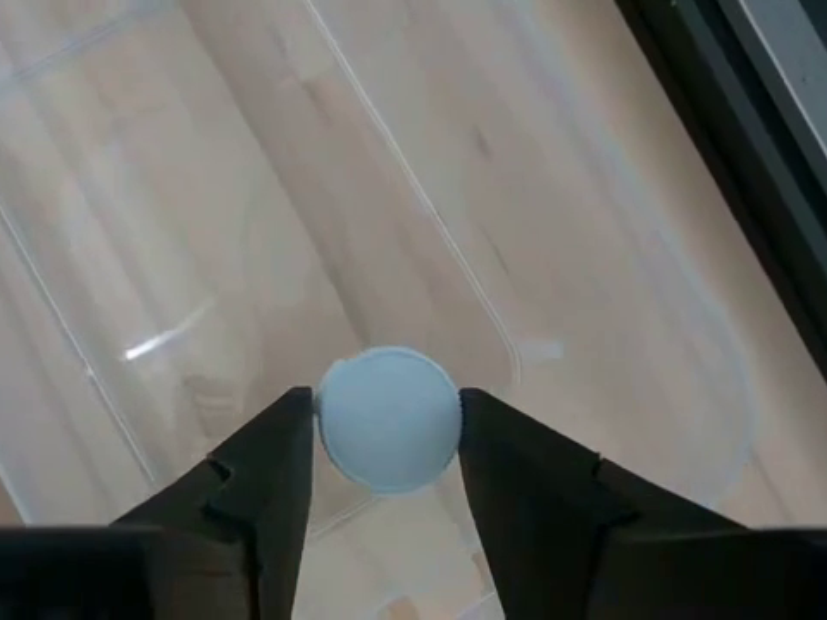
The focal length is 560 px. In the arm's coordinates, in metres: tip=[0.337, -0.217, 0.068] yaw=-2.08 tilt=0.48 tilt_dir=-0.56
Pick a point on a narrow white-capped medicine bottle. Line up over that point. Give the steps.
Narrow white-capped medicine bottle: at (385, 419)
Where the gripper would land: (388, 407)
Error right in the picture: about 0.000 m
Error up in the picture: about -0.002 m
Picture right, in the arm's axes = (cos(yaw), sin(yaw)) = (cos(-2.08), sin(-2.08)) = (-0.487, -0.873)
Picture up, in the arm's axes = (-sin(yaw), cos(yaw)) = (0.873, -0.487)
Move = error right * picture right + error up * picture up = 0.000 * (-0.487, -0.873) + (-0.002) * (0.873, -0.487) = (-0.002, 0.001) m
Target = tip + move = (0.337, -0.217) + (-0.002, 0.001) = (0.335, -0.216) m
Length of the move = sqrt((-0.002)^2 + 0.001^2) = 0.002 m
Lined up before moving (within 0.02 m)? 0.002 < 0.02, so yes
